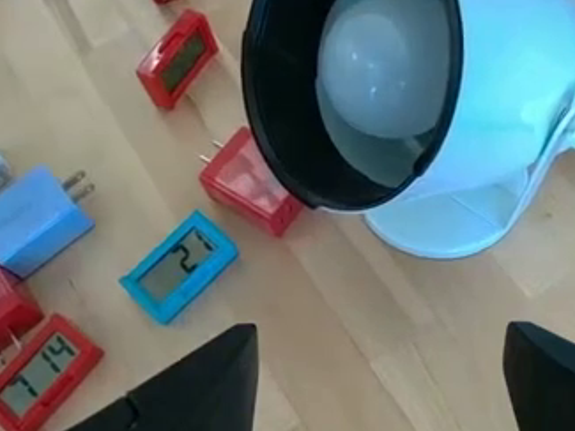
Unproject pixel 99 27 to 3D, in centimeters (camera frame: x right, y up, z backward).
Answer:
(-14.4, 14.5, -46.6)

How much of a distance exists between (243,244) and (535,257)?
173 millimetres

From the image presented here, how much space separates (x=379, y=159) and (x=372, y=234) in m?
0.093

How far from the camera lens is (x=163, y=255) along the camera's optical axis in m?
0.347

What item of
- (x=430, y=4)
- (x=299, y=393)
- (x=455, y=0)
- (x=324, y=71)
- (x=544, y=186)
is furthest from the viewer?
(x=544, y=186)

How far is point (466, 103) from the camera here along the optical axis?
0.603 ft

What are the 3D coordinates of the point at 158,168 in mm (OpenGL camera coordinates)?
(-85, 31, -394)

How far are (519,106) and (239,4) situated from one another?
29.1cm

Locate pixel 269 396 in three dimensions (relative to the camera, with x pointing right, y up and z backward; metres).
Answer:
(-0.009, -0.099, -0.310)

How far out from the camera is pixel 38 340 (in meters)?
0.336

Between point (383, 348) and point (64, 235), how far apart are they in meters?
0.209

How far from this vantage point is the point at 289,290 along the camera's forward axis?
0.337 metres

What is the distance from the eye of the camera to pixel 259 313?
13.14 inches

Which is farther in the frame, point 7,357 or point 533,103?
point 7,357

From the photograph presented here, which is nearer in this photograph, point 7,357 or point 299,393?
point 299,393

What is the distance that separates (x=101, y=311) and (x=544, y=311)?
0.257m

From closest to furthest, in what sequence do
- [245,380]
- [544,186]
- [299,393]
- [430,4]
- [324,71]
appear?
[245,380]
[430,4]
[324,71]
[299,393]
[544,186]

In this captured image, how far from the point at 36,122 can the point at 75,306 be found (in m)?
0.151

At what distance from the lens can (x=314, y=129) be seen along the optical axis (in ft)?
0.878

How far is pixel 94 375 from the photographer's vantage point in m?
0.334

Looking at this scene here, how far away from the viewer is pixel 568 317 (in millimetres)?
300

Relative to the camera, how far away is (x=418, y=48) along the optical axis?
0.704 feet

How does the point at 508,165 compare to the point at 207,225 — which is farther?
the point at 207,225
